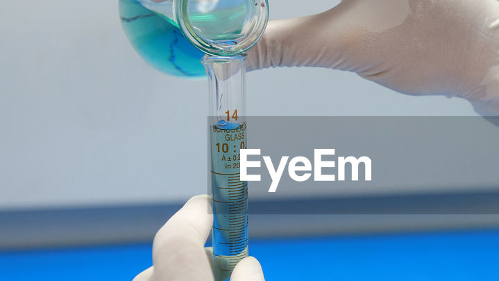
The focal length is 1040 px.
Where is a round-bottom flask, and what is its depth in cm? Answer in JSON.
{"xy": [192, 16], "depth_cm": 41.3}
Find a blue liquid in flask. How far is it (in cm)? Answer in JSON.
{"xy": [168, 33], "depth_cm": 46.2}
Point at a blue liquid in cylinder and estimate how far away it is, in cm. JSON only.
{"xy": [227, 202], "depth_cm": 42.0}
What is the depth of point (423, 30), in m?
0.54
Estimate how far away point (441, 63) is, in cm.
55.8
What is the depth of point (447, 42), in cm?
55.2
